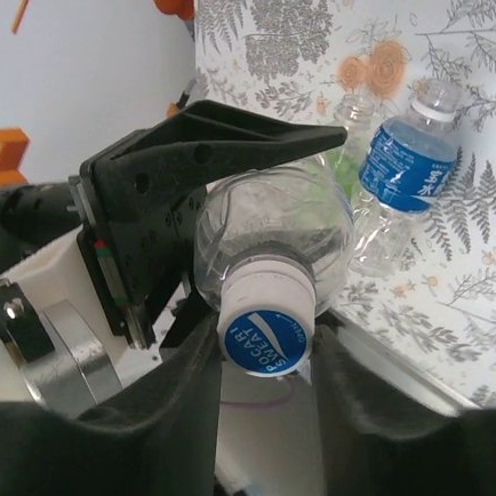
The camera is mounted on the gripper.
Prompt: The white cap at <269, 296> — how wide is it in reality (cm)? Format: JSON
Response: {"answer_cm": 2.9}

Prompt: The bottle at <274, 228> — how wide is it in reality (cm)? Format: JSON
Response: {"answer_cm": 6.6}

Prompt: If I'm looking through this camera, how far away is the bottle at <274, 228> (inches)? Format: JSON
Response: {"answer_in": 6.8}

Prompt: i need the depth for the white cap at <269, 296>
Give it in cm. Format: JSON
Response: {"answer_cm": 13.3}

